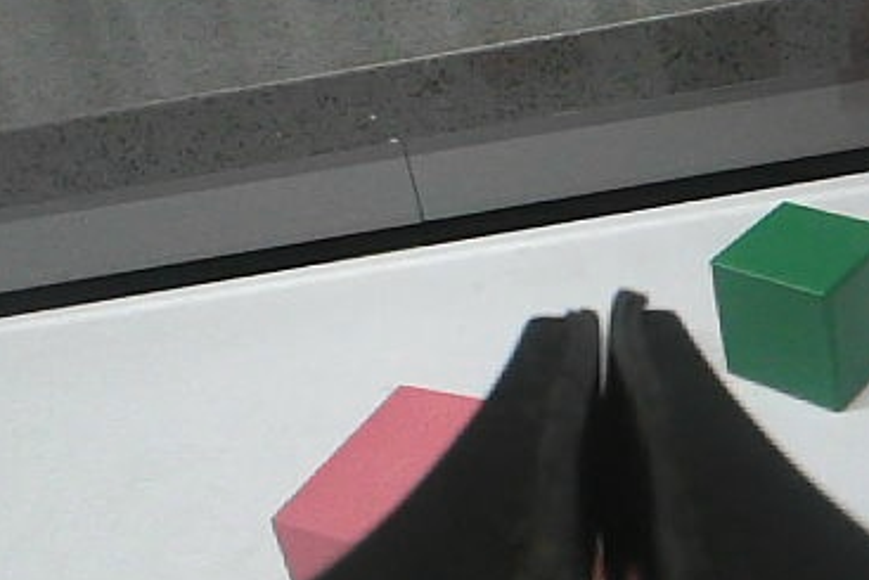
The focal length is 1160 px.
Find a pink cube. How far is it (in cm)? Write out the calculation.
Location: (375, 484)
Edges: (285, 559), (451, 394)
Span in the image = √((451 - 285)² + (559 - 394)²) = 234 px
Physical span ≈ 6.2 cm
Distance from the camera = focal length · physical span / span in the image = 1160 · 6.2 / 234 = 30.7 cm
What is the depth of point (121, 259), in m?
0.560
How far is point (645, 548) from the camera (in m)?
0.085
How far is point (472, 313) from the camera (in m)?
0.496
